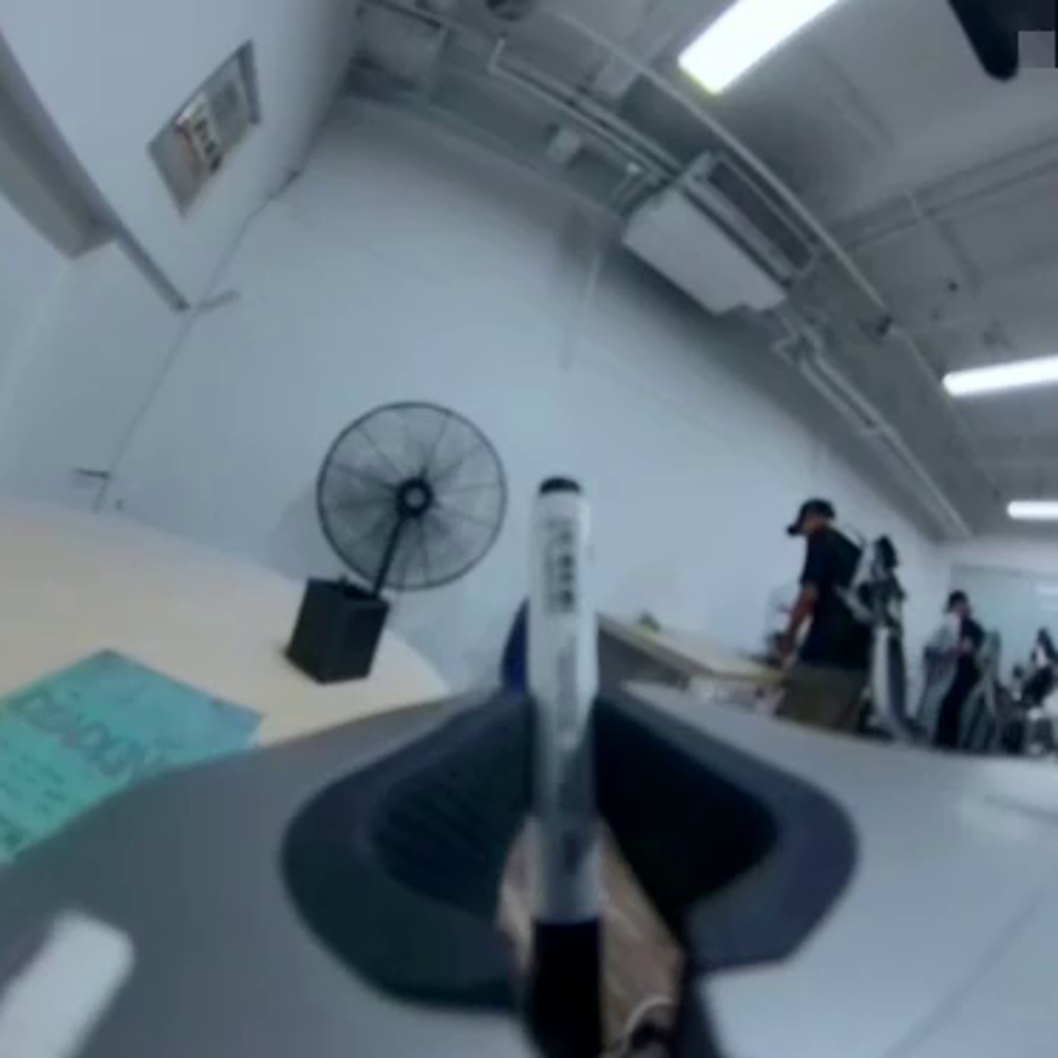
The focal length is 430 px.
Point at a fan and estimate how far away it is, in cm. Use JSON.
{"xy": [412, 494], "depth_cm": 168.4}
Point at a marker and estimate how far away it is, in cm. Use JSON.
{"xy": [563, 605], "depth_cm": 11.0}
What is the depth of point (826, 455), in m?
3.540
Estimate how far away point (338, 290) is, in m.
1.829
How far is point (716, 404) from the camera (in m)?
2.888
